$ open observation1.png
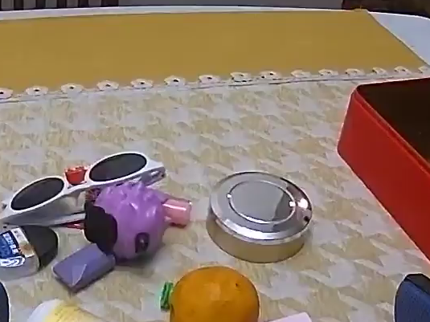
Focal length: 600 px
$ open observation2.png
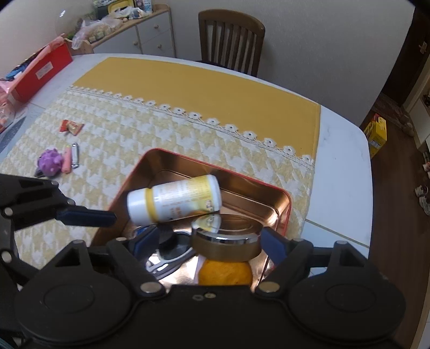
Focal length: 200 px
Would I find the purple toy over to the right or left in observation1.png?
Left

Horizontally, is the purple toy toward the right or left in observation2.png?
Left

